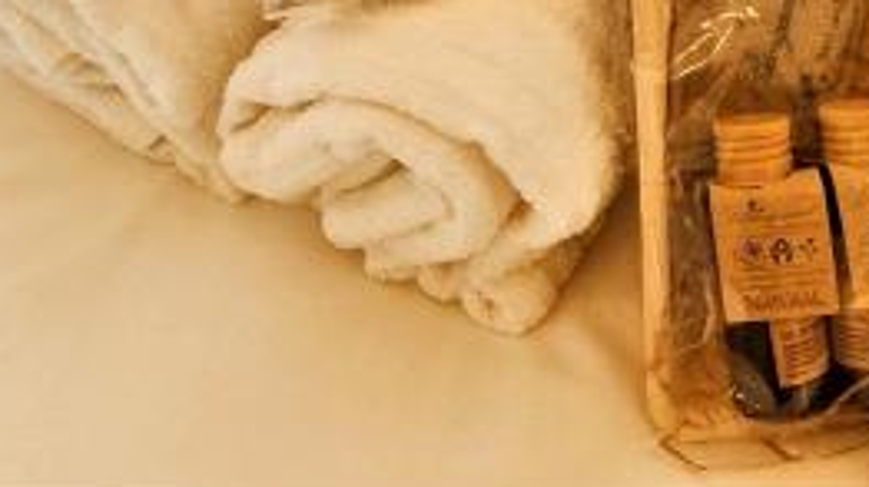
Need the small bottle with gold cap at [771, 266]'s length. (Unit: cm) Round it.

close to 8 cm

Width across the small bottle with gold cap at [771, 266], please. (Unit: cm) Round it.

I'd estimate 3 cm.

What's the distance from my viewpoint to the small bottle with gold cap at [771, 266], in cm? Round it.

That's 70 cm.

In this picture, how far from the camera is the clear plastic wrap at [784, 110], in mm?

Depth: 724 mm.

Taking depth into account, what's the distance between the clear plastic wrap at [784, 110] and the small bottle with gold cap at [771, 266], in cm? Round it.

It's about 4 cm.

